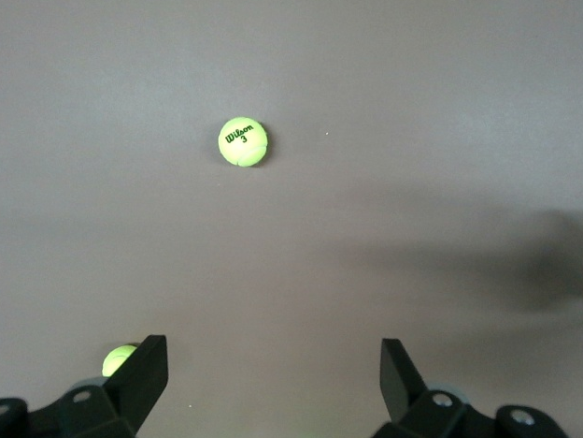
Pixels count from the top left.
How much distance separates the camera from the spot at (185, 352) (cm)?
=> 63.0 centimetres.
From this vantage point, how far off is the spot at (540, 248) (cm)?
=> 56.5 centimetres.
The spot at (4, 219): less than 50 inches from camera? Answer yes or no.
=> Yes.
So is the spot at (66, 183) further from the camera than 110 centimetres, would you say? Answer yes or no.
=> No.
